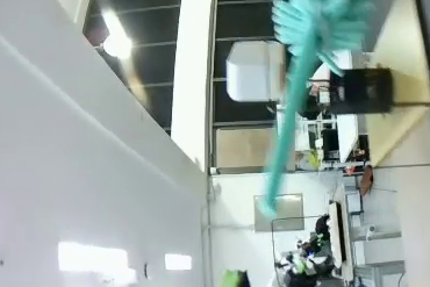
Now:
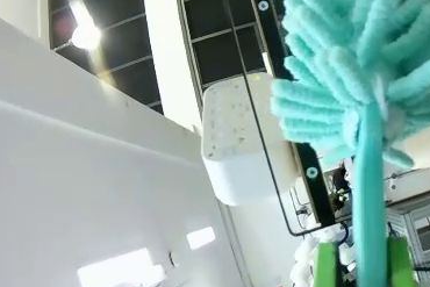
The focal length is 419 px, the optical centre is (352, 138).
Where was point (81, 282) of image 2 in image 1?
[59, 255]
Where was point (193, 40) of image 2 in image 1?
[215, 78]
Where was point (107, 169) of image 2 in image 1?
[109, 167]
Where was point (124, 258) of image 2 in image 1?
[104, 252]
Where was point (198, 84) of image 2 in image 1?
[209, 122]
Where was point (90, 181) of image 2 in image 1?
[91, 171]
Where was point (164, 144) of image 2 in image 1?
[165, 165]
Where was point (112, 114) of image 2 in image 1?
[126, 120]
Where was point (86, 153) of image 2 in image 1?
[94, 146]
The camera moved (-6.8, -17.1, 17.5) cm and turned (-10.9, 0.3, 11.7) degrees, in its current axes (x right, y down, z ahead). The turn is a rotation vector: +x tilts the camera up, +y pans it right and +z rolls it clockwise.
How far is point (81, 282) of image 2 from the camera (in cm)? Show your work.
In image 1: (59, 255)
Lens distortion: too large to triangulate
Estimated depth ~ 197.2 cm
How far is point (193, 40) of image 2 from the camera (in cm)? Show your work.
In image 1: (215, 78)
Lens distortion: too large to triangulate
Estimated depth ~ 571.7 cm
